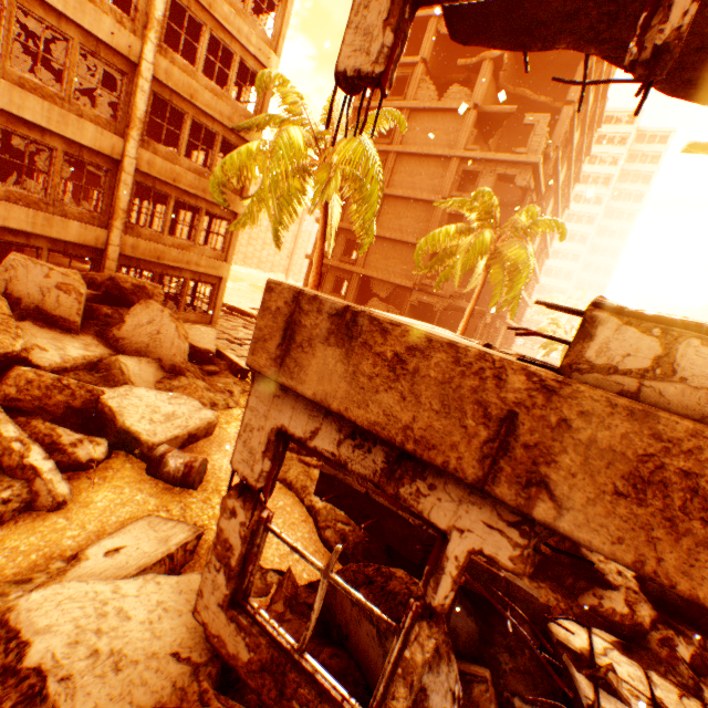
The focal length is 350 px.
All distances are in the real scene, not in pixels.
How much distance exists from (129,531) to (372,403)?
4.62 m

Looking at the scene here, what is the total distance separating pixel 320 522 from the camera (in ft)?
20.2

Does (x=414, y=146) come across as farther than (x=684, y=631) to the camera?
Yes

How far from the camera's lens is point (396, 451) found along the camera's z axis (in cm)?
219

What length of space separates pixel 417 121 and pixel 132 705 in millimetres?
31351

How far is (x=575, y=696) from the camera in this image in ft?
12.0

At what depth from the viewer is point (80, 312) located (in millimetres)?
8148

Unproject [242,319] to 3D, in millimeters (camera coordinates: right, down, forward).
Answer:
(-7326, -2296, 23328)

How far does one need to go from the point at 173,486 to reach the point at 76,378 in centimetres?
358

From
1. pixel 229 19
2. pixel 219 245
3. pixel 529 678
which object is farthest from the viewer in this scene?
pixel 219 245

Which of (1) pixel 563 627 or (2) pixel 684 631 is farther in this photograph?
(2) pixel 684 631

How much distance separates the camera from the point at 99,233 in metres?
12.1

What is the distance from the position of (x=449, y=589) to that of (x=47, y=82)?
25432 millimetres

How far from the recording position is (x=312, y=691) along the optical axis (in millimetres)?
2504

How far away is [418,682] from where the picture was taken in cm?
212

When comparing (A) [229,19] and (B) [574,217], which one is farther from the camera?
(B) [574,217]

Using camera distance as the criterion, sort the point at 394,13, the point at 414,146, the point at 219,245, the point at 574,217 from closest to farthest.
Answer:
the point at 394,13, the point at 414,146, the point at 574,217, the point at 219,245

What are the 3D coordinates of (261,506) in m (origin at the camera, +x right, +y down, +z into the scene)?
(-0.75, 1.23, 2.86)

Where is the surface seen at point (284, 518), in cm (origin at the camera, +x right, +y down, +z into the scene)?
(-120, 286, 616)

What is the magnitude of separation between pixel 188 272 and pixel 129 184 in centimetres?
394

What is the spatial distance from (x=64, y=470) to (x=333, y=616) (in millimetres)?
4899

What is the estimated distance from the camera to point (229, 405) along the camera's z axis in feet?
32.6

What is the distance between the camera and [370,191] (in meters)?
10.0
